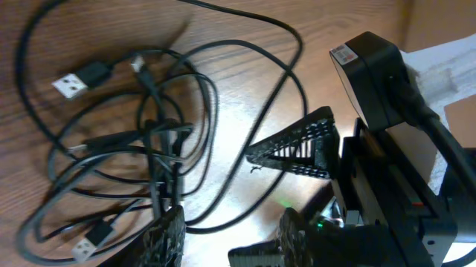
Q: Measure how far the plug at [88, 78] sits above or below the gripper's centerline in the wrist view. (in cm) A rough figure will do. Digits only. Use signs: + is down.
A: -4
Q: How far must the end effector move forward until its tips are level with the plug at [88, 78]? (in cm) A rough figure will do. Digits only.
A: 7
Q: How should I move, left or right, to get my gripper in line with the plug at [88, 78]?
A: left
